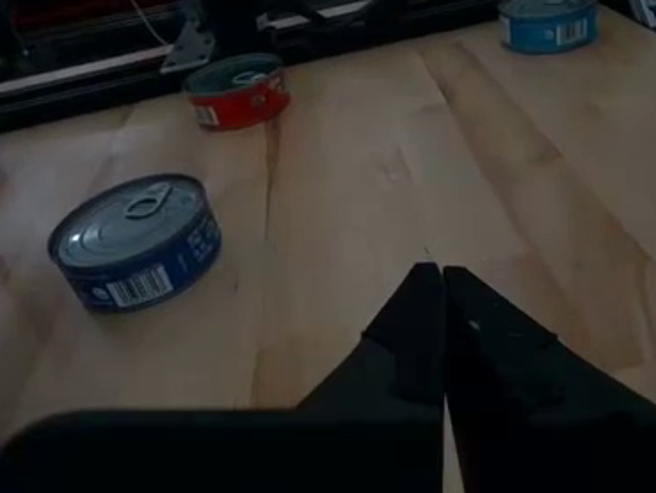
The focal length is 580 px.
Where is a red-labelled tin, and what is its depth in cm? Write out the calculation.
Position in the image: (239, 95)
Endpoints: (193, 103), (283, 81)
Apparent span = sqrt((283 - 193)^2 + (103 - 81)^2) = 93 px
Actual span: about 7.4 cm
Distance = focal length * actual span / apparent span = 580 * 7.4 / 93 = 46.2 cm
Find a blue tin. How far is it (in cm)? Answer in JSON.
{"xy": [136, 242], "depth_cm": 29.4}
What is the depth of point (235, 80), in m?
0.474
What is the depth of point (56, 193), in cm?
42.8
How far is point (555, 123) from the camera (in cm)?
38.8
